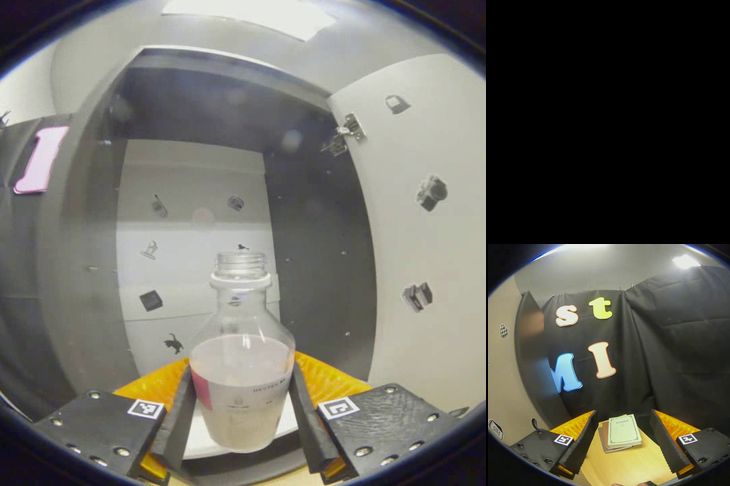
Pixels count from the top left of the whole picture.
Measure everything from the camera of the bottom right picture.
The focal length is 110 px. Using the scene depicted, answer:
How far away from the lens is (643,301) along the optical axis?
0.731m

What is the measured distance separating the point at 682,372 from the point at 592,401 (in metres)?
0.737

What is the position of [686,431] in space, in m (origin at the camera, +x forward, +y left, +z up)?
(0.066, -0.073, -0.076)

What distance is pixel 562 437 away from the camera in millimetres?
69

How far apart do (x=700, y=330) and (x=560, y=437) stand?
0.762 metres

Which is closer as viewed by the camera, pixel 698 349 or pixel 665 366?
pixel 698 349

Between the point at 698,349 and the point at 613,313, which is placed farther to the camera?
the point at 613,313

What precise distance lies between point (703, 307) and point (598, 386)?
100.7cm

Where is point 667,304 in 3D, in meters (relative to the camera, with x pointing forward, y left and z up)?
(0.575, -0.404, 0.510)

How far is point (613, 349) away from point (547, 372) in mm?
546

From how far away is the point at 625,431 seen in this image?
1.573 feet

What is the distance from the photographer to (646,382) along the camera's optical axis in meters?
0.840

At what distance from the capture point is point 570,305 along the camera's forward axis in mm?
763

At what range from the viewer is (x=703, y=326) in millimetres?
409

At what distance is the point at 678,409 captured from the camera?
2.172 feet

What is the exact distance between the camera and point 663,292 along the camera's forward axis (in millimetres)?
564

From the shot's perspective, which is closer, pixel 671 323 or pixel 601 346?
pixel 671 323

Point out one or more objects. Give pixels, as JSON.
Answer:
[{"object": "wooden desk", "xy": [630, 466]}]
